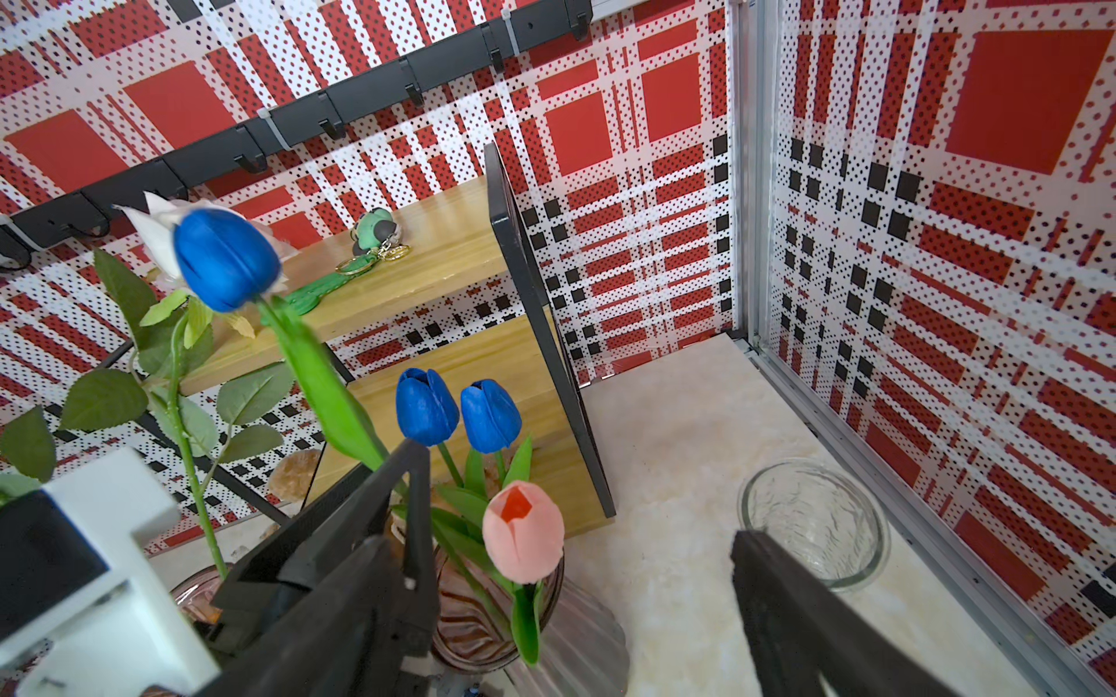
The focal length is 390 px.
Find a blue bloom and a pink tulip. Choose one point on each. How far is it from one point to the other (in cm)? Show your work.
Blue bloom: at (494, 422), depth: about 23.4 cm
Pink tulip: at (525, 528), depth: about 15.1 cm
Gap in the image plane: about 3.4 cm
Depth gap = 23.4 - 15.1 = 8.3 cm
Total distance = sqrt(gap in the image plane^2 + depth gap^2) = sqrt(3.4^2 + 8.3^2) = 9.0 cm
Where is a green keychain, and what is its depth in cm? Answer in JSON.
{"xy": [378, 233], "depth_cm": 32.2}
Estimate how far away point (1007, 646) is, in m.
0.343
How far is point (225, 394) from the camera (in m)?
0.279
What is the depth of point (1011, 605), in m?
0.363
